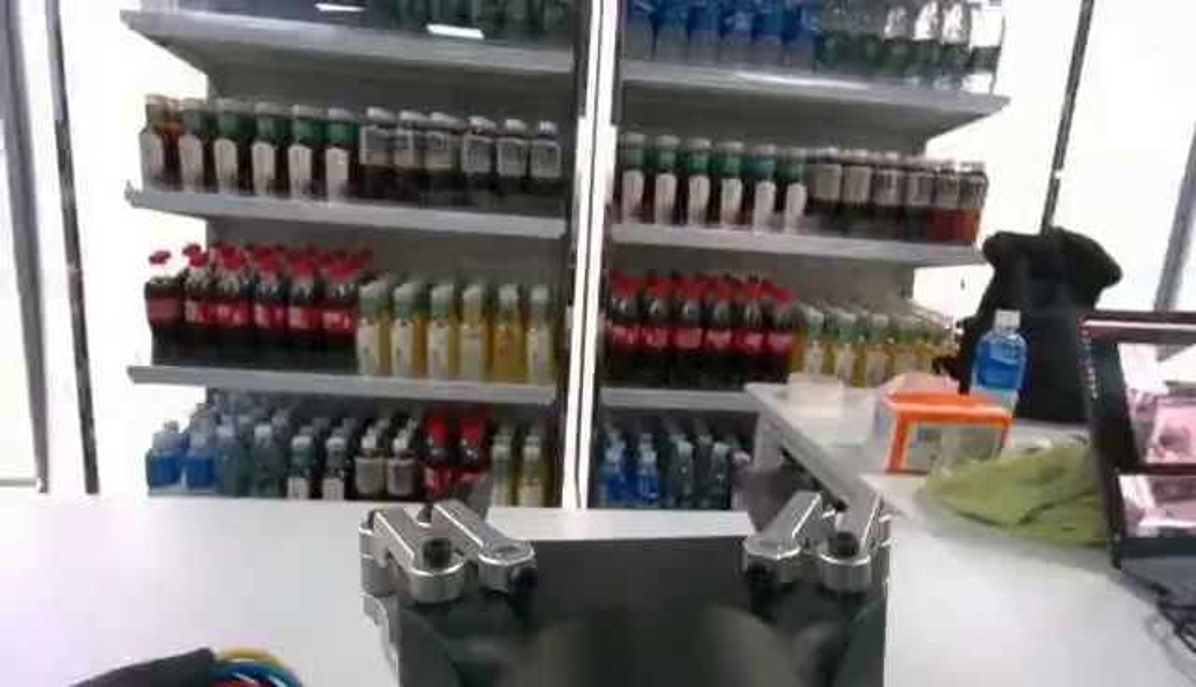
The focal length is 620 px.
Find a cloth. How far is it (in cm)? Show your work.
Location: (1028, 491)
Edge pixels: (1006, 450), (1019, 535)
Span in pixels = sqrt((1019 - 1006)^2 + (535 - 450)^2) = 86 px
Actual span ≈ 9.0 cm
Distance from the camera = focal length * actual span / span in pixels = 620 * 9.0 / 86 = 64.9 cm
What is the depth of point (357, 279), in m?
1.36
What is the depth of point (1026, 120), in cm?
181.8
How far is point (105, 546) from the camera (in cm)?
49.0
